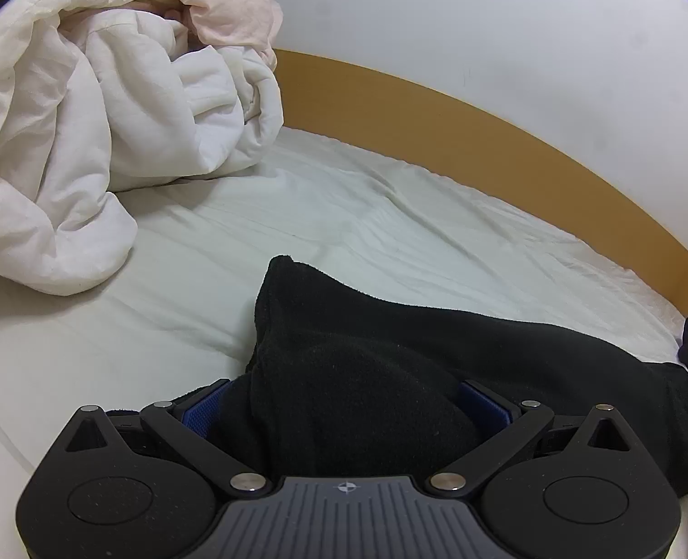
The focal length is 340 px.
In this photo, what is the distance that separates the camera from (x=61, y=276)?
14.1 centimetres

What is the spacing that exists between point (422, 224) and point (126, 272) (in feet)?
1.208

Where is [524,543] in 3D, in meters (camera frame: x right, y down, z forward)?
(0.030, 0.042, 0.036)

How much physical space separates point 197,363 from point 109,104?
0.211 m

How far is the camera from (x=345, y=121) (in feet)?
2.815

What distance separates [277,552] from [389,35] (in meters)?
1.021

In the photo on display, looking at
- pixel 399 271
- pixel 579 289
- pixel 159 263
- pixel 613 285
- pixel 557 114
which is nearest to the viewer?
pixel 159 263

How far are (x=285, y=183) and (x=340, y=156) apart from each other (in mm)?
323

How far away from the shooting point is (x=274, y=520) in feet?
0.152

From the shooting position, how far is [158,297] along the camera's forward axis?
19.2cm

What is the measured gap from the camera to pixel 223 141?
314 millimetres

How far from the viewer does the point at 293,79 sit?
0.818 metres

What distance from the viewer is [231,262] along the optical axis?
0.820ft

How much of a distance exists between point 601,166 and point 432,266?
3.118 feet

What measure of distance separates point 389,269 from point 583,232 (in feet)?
3.140

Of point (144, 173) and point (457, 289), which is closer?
point (144, 173)

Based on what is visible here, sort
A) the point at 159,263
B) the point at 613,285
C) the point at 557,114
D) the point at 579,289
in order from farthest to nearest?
the point at 557,114 > the point at 613,285 > the point at 579,289 > the point at 159,263

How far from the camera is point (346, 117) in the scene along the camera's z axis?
85.4 centimetres

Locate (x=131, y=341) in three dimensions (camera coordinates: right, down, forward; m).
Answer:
(-0.115, 0.032, 0.156)

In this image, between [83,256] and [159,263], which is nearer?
[83,256]

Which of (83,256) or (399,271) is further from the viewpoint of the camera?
(399,271)

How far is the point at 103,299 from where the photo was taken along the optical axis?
0.173 m

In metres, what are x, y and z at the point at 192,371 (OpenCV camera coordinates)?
(-0.077, 0.046, 0.155)
